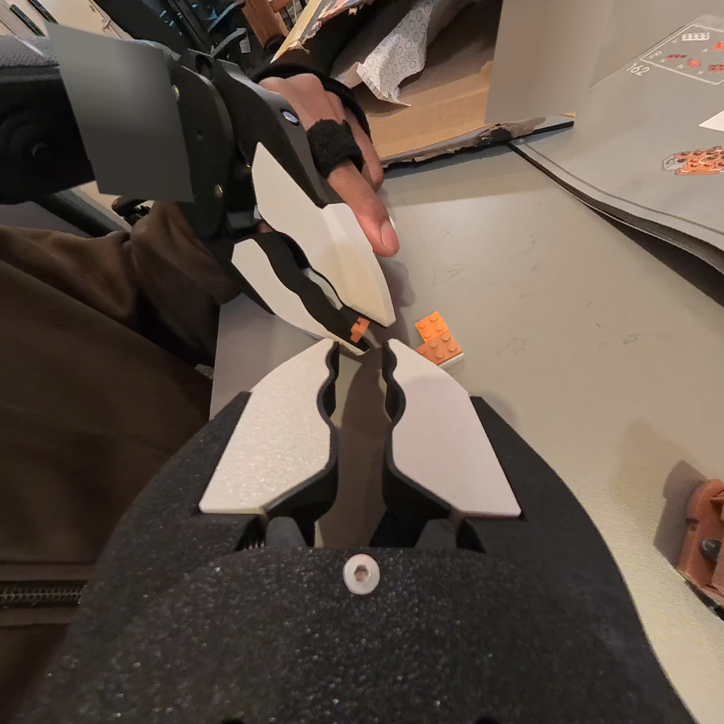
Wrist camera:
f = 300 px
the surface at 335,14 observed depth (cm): 25.3
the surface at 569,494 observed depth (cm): 6.7
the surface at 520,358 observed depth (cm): 16.4
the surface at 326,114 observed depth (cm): 15.7
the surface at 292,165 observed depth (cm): 12.1
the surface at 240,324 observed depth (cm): 28.0
